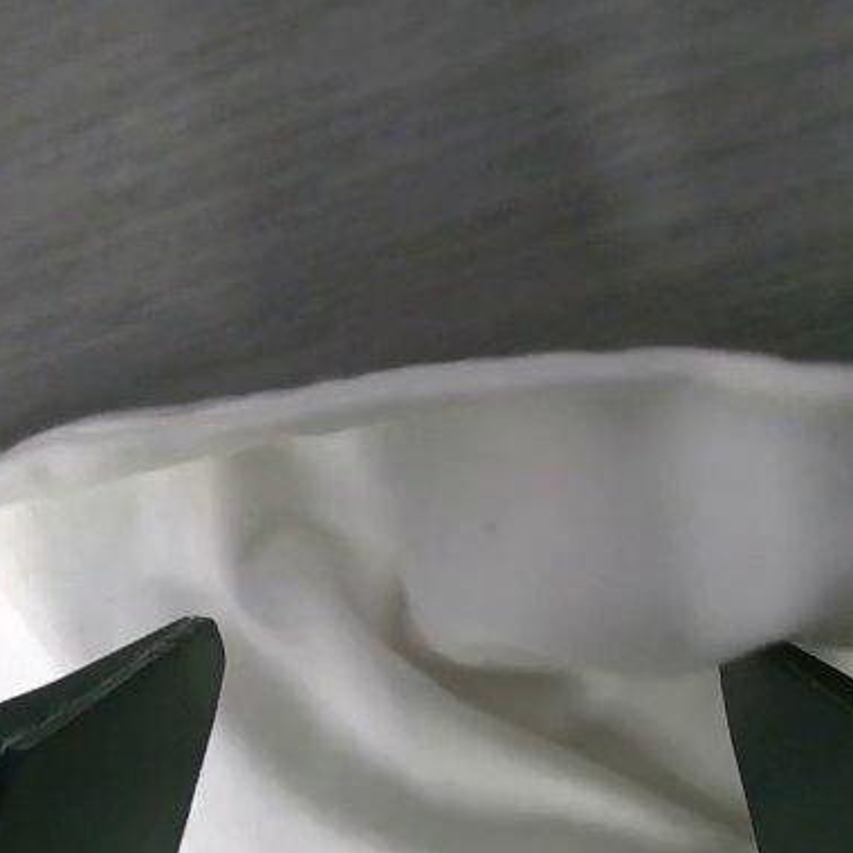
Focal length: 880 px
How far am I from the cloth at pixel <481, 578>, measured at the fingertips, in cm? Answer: 1.1 cm.
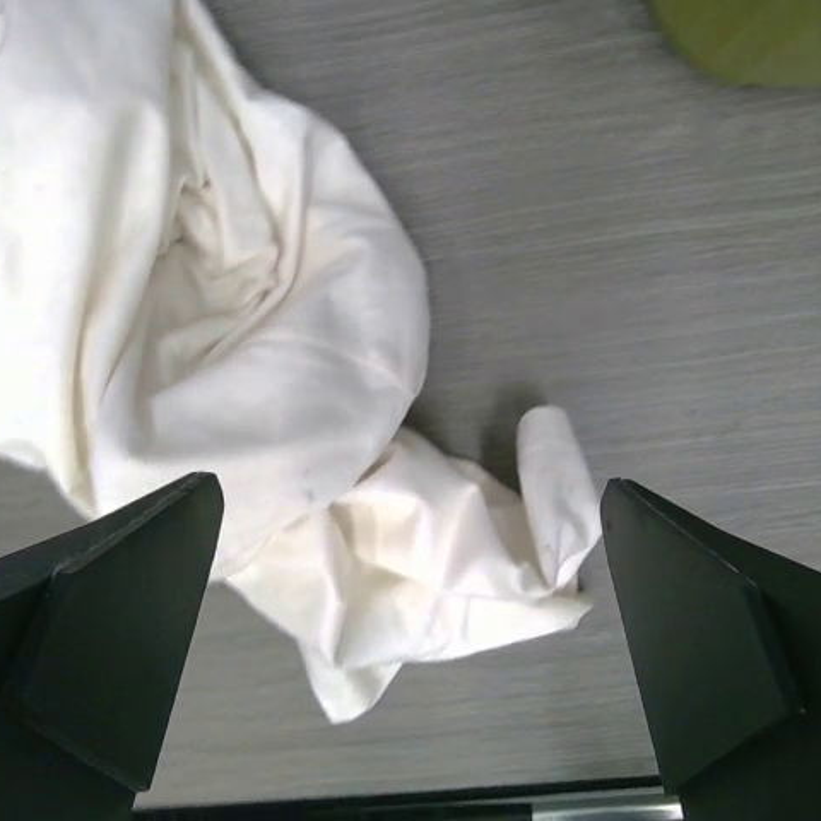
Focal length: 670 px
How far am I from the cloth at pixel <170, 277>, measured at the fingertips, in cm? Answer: 20.3 cm.
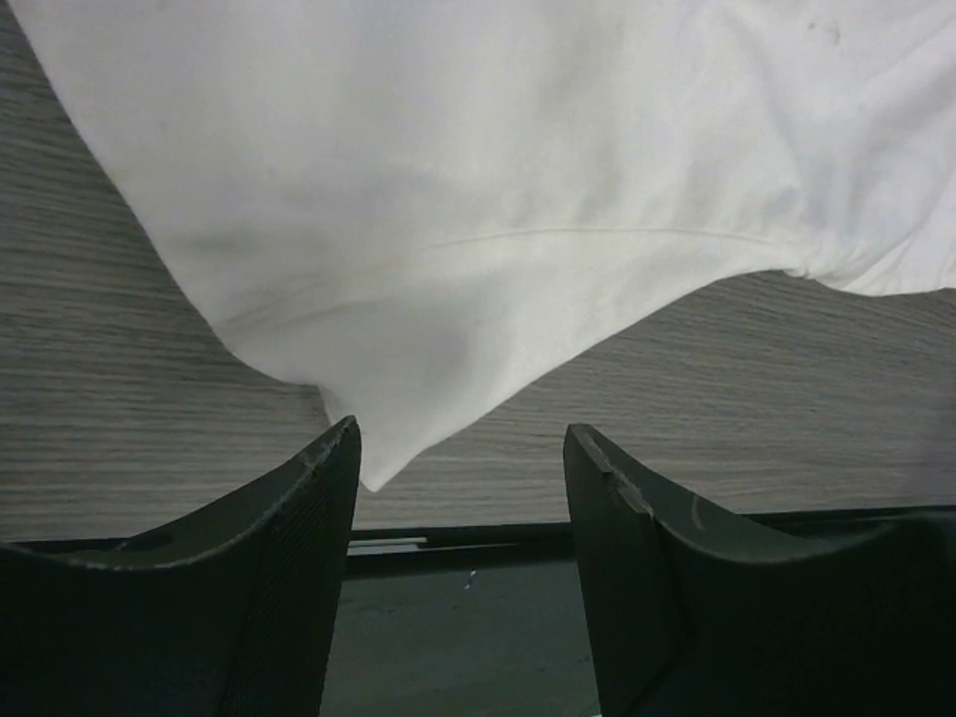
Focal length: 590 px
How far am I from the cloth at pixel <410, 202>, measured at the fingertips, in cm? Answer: 6.6 cm.
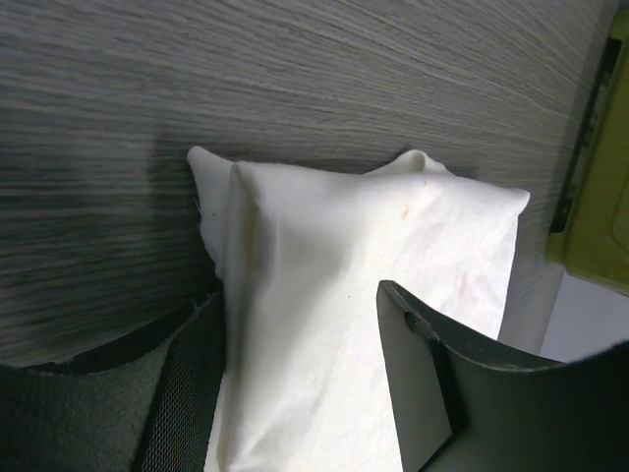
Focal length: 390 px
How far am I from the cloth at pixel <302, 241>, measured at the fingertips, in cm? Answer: 2.3 cm.
